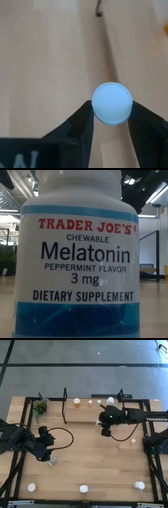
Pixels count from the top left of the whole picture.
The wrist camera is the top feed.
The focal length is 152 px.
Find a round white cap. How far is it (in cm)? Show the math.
Pixel: (112, 103)
Endpoints: (112, 82), (112, 125)
Apparent span = 125 − 82 = 43 px
Real span ≈ 2.7 cm
Depth = focal length × real span / apparent span = 152 × 2.7 / 43 = 9.5 cm
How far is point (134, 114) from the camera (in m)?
0.088
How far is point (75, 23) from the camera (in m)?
0.324
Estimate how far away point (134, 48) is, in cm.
27.4
